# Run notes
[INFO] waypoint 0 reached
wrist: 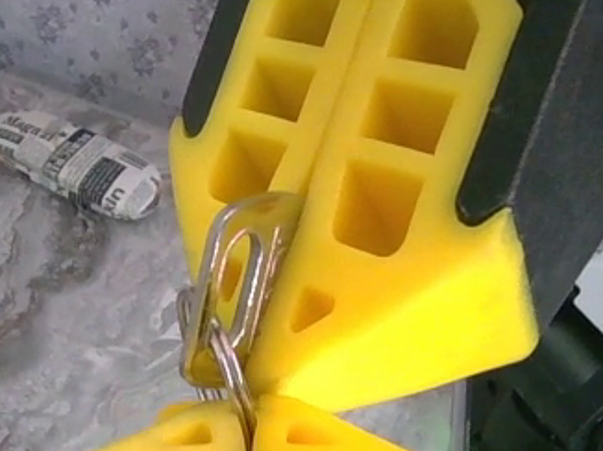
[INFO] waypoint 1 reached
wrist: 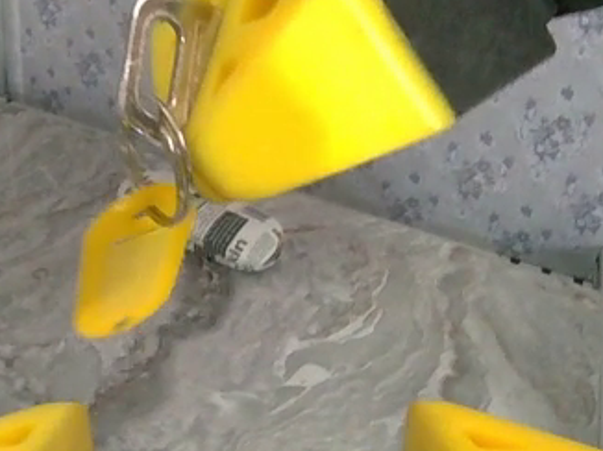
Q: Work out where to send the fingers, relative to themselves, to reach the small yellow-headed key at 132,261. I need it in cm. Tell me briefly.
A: Move the gripper 1.9 centimeters to the left, 0.7 centimeters up and 3.1 centimeters forward.
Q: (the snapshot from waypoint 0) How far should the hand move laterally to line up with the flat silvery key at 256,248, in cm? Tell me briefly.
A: Roughly 0.1 centimeters to the right.
